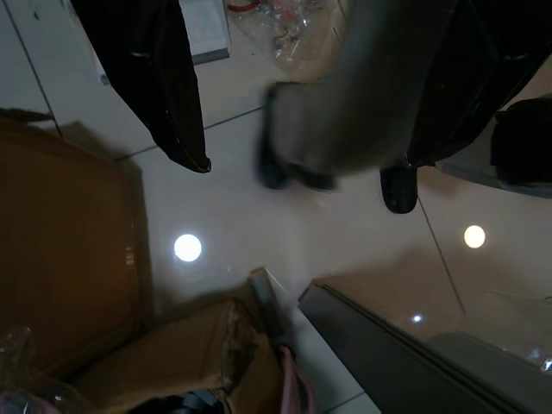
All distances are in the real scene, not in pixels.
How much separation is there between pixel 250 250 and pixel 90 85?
15.45 inches

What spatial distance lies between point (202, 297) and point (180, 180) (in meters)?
0.21

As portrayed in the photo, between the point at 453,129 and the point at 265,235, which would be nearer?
the point at 453,129

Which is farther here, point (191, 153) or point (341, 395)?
point (341, 395)

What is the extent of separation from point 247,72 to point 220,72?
0.05m

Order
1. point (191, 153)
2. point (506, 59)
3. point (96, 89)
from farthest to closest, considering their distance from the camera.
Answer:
point (96, 89)
point (191, 153)
point (506, 59)

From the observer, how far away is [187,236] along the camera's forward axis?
623 mm

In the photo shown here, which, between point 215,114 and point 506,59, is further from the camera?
point 215,114

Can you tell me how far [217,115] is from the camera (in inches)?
24.31

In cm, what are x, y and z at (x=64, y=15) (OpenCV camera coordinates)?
(-36.0, -31.9, 59.1)

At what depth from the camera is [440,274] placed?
65.4cm

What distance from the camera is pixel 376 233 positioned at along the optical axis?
25.71 inches

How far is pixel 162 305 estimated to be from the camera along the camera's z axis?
61.7cm

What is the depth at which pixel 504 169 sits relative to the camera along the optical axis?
1.101 feet

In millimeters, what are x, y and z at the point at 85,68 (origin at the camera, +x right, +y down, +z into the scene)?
(-324, -229, 592)

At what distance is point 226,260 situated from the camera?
2.053ft

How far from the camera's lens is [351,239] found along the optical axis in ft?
2.12

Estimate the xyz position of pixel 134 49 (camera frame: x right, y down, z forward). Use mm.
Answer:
(-25, -27, 60)

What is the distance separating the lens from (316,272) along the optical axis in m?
0.64

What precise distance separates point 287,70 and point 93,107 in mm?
335

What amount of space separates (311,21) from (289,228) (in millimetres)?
353

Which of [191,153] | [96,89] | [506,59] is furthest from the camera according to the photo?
[96,89]

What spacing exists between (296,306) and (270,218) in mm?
165
